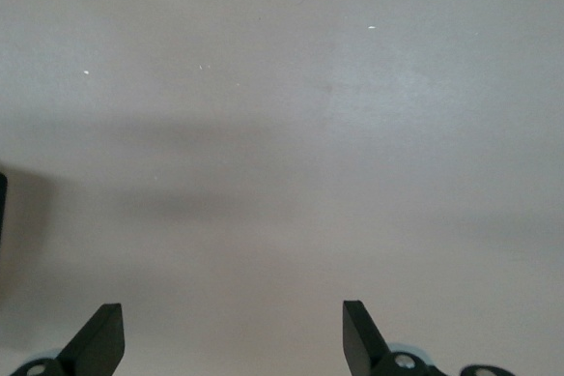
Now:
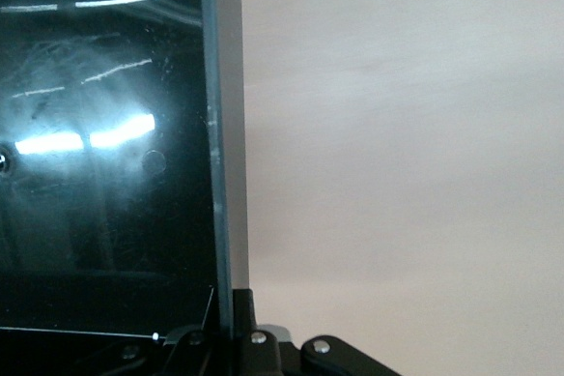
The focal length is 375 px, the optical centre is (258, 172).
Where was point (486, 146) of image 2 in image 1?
[401, 161]
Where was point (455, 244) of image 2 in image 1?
[366, 228]
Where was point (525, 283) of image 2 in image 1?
[413, 269]
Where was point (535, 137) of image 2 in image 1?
[438, 163]
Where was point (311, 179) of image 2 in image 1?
[271, 158]
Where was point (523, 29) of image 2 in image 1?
[443, 83]
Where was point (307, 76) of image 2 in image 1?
[282, 85]
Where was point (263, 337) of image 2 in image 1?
on the gripper
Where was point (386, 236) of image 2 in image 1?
[317, 212]
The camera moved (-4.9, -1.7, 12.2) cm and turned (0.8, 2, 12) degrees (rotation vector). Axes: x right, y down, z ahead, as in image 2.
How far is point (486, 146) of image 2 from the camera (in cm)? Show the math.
In image 1: (401, 161)
Lens distortion: small
Corrected for the turn = (401, 161) rotated by (-0.8, -2, -12) degrees = (381, 139)
Shift in x = 381 - 486 = -105 px
Pixels from centre = 381 - 258 = 123 px
Depth = (focal length · move right - pixels from centre · move ahead) / shift = (375 · (-4.9) - 123 · 12.2) / (-105) = (-1837.5 - 1500.6) / (-105) = -3338.1 / (-105) = 31.8 cm
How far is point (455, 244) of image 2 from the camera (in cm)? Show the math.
In image 1: (366, 228)
Lens distortion: small
Corrected for the turn = (366, 228) rotated by (-0.8, -2, -12) degrees = (362, 211)
Shift in x = 362 - 455 = -93 px
Pixels from centre = 362 - 258 = 104 px
Depth = (focal length · move right - pixels from centre · move ahead) / shift = (375 · (-4.9) - 104 · 12.2) / (-93) = (-1837.5 - 1268.8) / (-93) = -3106.3 / (-93) = 33.4 cm
